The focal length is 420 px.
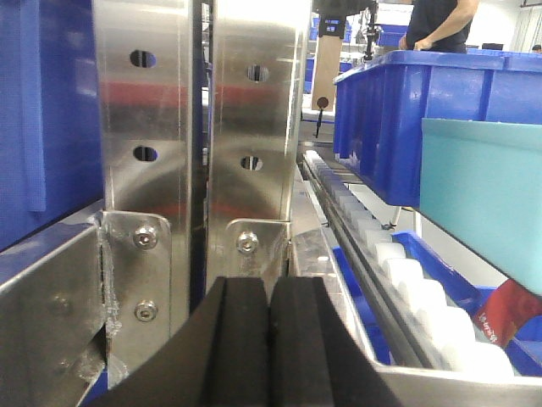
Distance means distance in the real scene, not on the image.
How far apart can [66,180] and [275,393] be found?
26.3cm

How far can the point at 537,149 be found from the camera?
10.62 inches

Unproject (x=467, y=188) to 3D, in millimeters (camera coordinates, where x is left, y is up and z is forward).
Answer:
(-181, -4, 369)

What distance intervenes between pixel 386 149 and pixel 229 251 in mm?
295

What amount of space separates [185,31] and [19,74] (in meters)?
0.105

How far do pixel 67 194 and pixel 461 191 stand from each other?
1.081ft

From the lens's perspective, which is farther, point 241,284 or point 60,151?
point 60,151

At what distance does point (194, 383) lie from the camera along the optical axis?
0.229 ft

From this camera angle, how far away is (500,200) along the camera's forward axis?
1.028ft

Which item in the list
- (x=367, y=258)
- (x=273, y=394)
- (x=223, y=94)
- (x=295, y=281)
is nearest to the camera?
(x=273, y=394)

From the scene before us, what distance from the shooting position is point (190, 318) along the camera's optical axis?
3.62 inches

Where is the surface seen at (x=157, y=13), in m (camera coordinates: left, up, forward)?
(0.051, 0.083, 0.207)

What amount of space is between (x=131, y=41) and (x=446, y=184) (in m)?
0.327

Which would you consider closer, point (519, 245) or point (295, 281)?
point (295, 281)

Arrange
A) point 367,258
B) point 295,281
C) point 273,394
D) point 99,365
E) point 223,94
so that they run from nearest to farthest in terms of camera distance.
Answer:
point 273,394, point 295,281, point 223,94, point 99,365, point 367,258

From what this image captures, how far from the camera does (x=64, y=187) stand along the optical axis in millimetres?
289

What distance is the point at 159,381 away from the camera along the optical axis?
0.232 feet

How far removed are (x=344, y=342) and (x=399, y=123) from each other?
1.368ft

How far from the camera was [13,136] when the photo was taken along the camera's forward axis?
0.250 metres

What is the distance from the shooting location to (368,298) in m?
0.341

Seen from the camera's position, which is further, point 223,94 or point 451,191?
point 451,191

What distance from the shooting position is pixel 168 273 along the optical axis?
9.64 inches

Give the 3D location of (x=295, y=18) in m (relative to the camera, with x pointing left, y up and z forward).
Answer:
(-0.018, 0.085, 0.216)
